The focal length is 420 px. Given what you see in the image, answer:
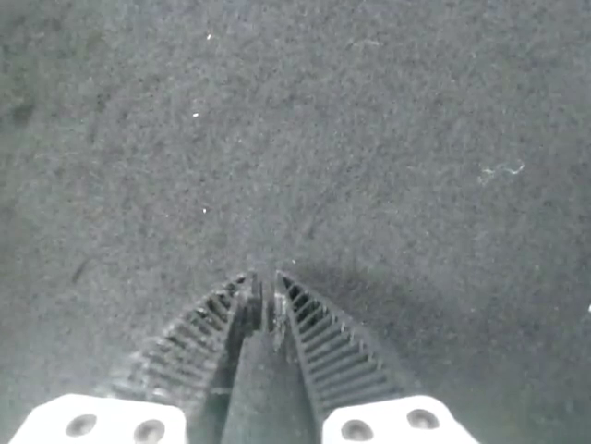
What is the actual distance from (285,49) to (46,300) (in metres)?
0.115

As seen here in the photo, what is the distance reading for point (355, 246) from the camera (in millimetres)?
136

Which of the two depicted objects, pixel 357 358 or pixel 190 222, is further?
pixel 190 222

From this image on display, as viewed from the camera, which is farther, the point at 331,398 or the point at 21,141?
the point at 21,141

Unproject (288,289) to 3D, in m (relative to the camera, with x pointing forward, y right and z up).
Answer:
(0.123, 0.000, -0.022)

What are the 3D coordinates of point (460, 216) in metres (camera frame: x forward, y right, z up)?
(0.135, 0.055, 0.000)

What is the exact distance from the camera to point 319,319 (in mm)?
113

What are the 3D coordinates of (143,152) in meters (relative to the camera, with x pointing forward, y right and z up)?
(0.141, -0.049, 0.021)

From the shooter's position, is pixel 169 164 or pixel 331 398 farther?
pixel 169 164

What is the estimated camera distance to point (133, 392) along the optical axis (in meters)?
0.086

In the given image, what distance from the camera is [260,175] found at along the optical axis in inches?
5.48

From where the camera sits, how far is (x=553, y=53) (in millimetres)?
138

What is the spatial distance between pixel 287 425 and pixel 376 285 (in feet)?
0.170

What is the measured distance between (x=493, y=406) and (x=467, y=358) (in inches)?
0.63

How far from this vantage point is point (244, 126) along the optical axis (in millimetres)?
141

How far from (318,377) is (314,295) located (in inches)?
1.13

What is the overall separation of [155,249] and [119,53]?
0.224ft

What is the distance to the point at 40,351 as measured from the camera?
0.451ft

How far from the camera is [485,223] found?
135mm

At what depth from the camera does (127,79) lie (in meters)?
0.144

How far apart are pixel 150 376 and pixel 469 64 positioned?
132 mm
